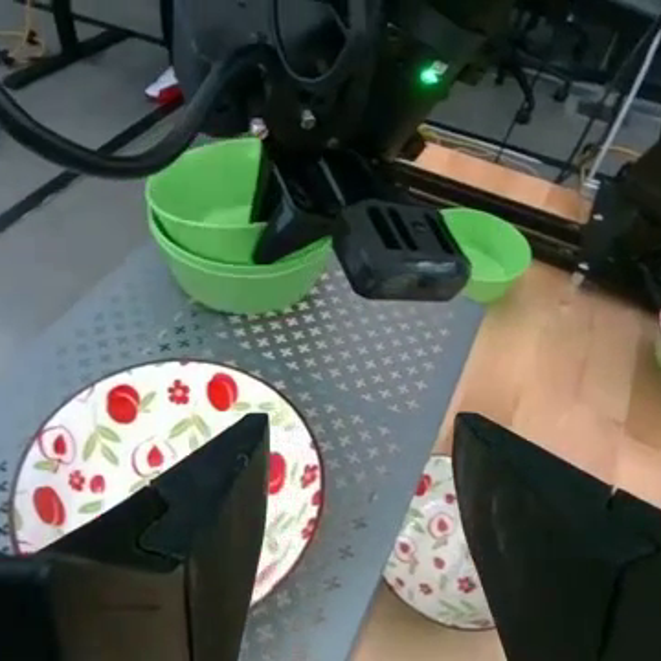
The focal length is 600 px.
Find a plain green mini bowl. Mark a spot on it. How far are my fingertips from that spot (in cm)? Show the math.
Where the fingertips would meet: at (366, 441), depth ≈ 11.0 cm
Plain green mini bowl: at (230, 287), depth ≈ 33.9 cm
Ahead = object depth - fingertip depth = 33.9 - 11.0 = 22.9 cm
Right of the fingertips ≈ -5.6 cm
Down from the fingertips ≈ -4.8 cm
Distance = sqrt(ahead^2 + right^2 + down^2) = sqrt(22.9^2 + (-5.6)^2 + (-4.8)^2) = 24.1 cm
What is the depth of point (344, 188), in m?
0.252
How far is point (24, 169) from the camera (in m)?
2.140
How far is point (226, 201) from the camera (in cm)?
40.1
